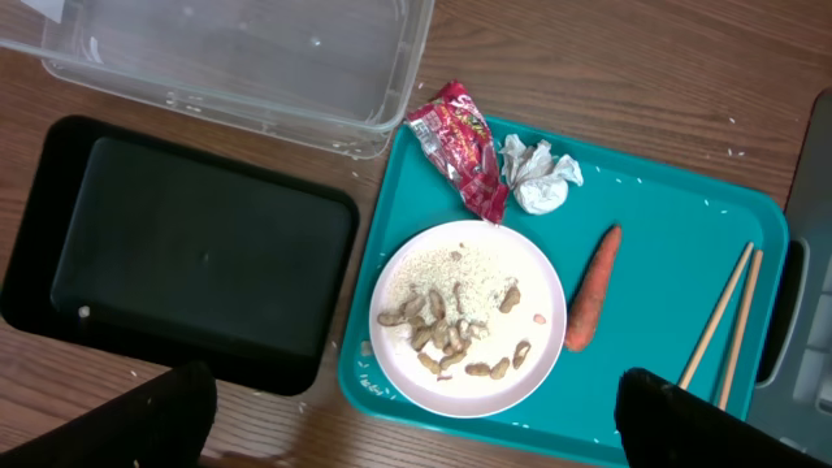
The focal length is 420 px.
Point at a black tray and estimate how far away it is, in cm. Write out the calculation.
Position in the image: (183, 242)
Edge pixels: (150, 360), (209, 155)
Span in the image = sqrt((209 - 150)^2 + (360 - 155)^2) = 213 px
Real span ≈ 19.8 cm
Distance from the camera = focal length * real span / span in the image = 420 * 19.8 / 213 = 39.0 cm
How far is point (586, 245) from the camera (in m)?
0.422
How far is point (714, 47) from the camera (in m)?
0.433
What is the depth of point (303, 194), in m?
0.401
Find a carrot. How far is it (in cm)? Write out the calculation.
Position in the image: (585, 313)
Edge pixels: (574, 349), (610, 229)
Span in the image = sqrt((610 - 574)^2 + (349 - 229)^2) = 125 px
Real span ≈ 12.3 cm
Distance from the camera = focal length * real span / span in the image = 420 * 12.3 / 125 = 41.3 cm
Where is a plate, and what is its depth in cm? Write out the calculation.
Position in the image: (495, 395)
Edge pixels: (369, 319), (566, 319)
Span in the image = 566 - 369 = 197 px
Real span ≈ 18.6 cm
Distance from the camera = focal length * real span / span in the image = 420 * 18.6 / 197 = 39.7 cm
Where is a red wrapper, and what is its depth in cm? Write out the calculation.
Position in the image: (449, 128)
Edge pixels: (432, 101), (503, 213)
Span in the image = sqrt((503 - 432)^2 + (213 - 101)^2) = 133 px
Real span ≈ 12.0 cm
Distance from the camera = focal length * real span / span in the image = 420 * 12.0 / 133 = 37.9 cm
